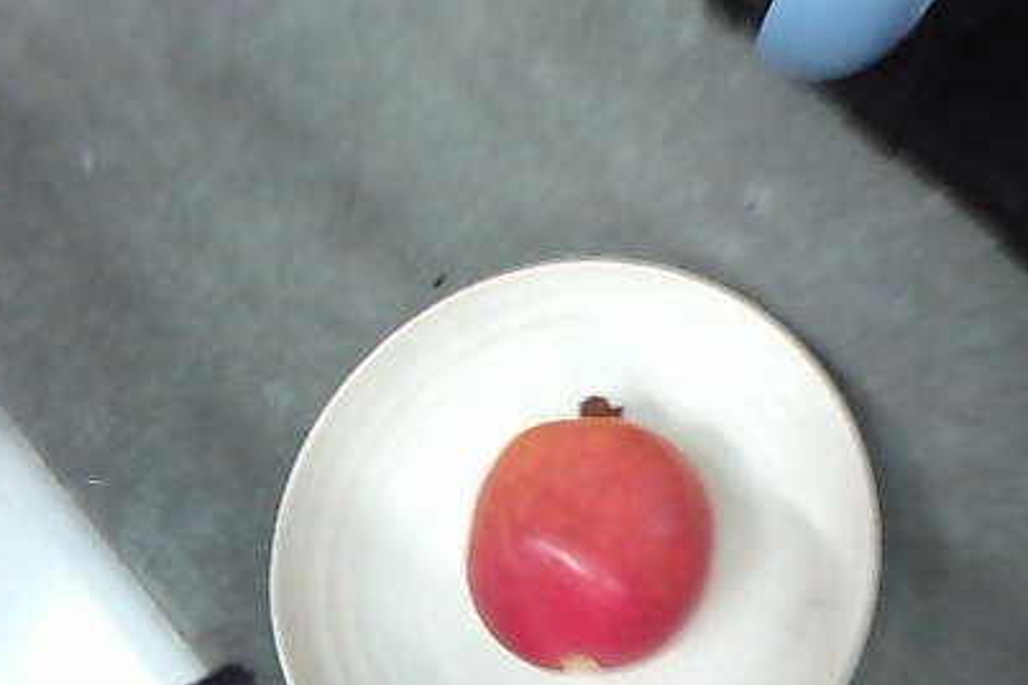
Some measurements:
Does the pomegranate surpass 16 centimeters in width? nope
Please tell me the depth of the pomegranate as seen from the camera. Tell me briefly. Close to 32.8 centimeters.
